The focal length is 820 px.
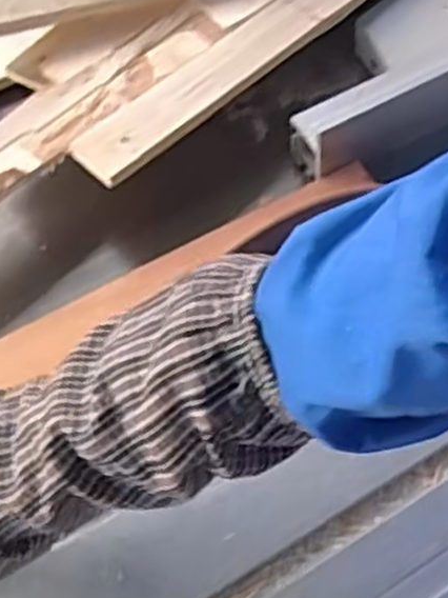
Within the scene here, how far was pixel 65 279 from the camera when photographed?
73.8 cm

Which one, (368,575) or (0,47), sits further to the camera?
(0,47)

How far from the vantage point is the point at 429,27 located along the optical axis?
2.466 ft

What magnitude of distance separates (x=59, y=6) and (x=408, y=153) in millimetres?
347

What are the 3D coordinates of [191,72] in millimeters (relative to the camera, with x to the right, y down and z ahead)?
(-27, -200, 725)

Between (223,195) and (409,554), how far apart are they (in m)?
0.36

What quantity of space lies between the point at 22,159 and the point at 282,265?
0.39 m

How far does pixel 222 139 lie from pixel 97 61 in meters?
0.13

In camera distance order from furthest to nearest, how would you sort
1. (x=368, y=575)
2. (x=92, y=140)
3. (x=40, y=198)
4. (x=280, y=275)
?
(x=40, y=198) → (x=92, y=140) → (x=368, y=575) → (x=280, y=275)

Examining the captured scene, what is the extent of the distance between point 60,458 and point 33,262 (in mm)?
326

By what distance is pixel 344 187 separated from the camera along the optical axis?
2.233 feet

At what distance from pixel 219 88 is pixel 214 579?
39.7 cm

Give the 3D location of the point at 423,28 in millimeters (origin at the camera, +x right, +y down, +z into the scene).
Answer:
(189, -256, 751)

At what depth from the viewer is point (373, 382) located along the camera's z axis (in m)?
0.32

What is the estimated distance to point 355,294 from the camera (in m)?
0.33

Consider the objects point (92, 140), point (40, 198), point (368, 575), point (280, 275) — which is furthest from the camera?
point (40, 198)

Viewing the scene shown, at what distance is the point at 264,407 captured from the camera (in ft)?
1.27

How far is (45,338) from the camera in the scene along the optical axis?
0.66 meters

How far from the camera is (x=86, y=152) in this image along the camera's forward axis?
686mm

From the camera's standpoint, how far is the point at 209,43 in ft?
2.42

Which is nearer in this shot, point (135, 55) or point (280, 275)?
point (280, 275)

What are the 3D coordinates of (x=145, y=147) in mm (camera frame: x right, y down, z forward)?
(-63, -125, 686)
